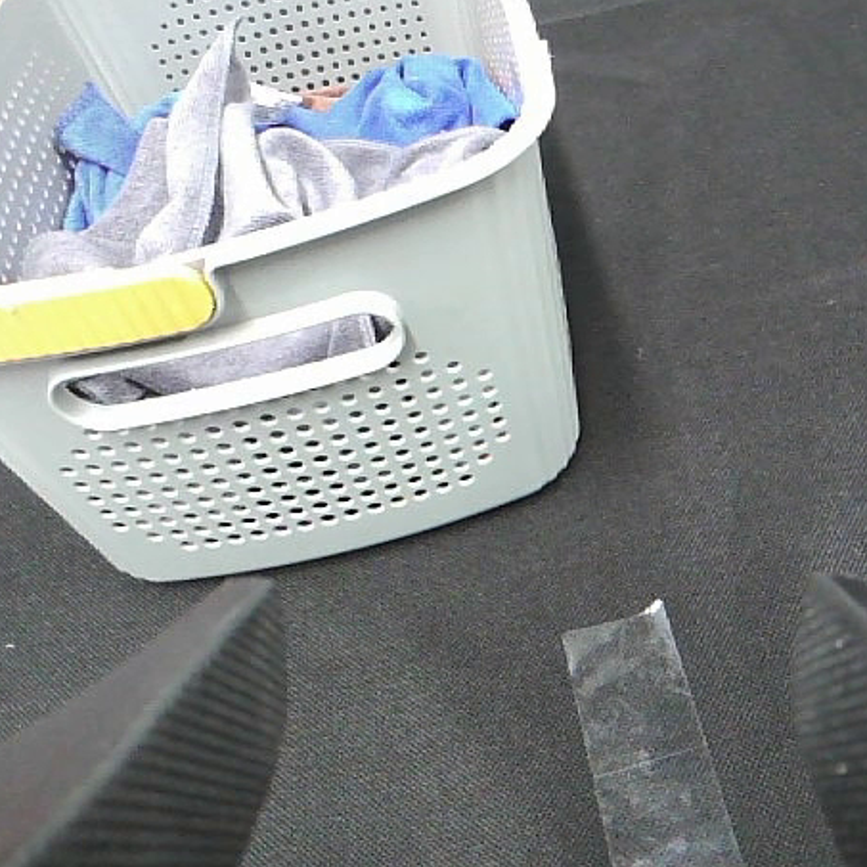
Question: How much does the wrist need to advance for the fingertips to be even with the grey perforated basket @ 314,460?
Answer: 239 millimeters

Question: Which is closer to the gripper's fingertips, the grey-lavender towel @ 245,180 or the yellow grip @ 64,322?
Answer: the yellow grip

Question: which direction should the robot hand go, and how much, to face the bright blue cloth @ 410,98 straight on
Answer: 62 millimeters to the left and 41 millimeters up

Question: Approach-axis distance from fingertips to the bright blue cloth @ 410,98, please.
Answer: 431 millimeters

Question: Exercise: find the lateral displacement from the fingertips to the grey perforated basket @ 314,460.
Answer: 85 millimeters to the left

